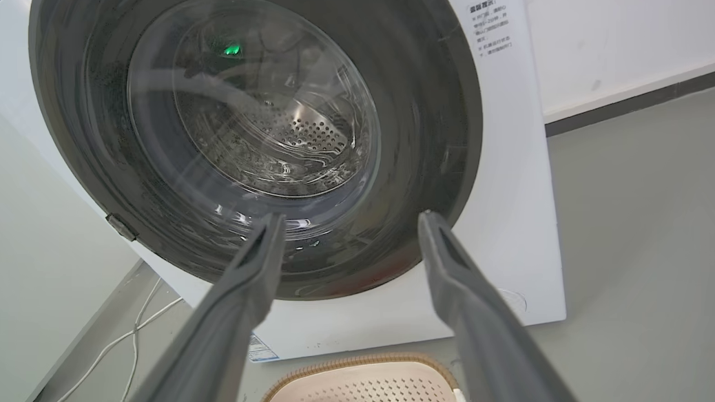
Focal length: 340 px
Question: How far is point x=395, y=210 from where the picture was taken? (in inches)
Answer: 16.4 in

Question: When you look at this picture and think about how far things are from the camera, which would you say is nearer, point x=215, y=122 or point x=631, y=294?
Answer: point x=215, y=122

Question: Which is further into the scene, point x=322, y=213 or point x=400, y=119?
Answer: point x=322, y=213

